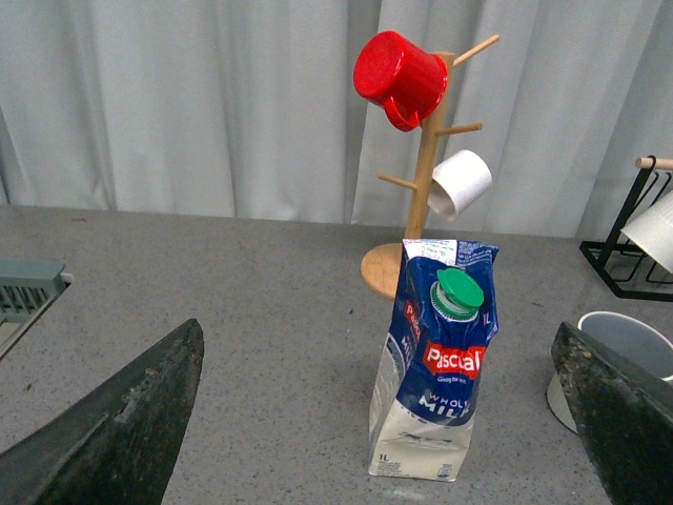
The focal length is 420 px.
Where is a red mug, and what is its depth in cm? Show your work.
Position in the image: (401, 78)
Edges: (366, 45), (435, 108)
Apparent span = sqrt((435 - 366)^2 + (108 - 45)^2) = 93 px
Physical span: about 9.2 cm
Depth = focal length * physical span / apparent span = 420 * 9.2 / 93 = 41.5 cm
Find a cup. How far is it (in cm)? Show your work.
Position in the image: (461, 178)
Edges: (430, 206), (481, 159)
Apparent span = sqrt((481 - 430)^2 + (206 - 159)^2) = 69 px
Physical span: about 9.0 cm
Depth = focal length * physical span / apparent span = 420 * 9.0 / 69 = 54.8 cm
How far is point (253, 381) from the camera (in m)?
0.43
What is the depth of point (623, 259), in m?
0.65
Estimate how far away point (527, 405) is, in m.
0.42
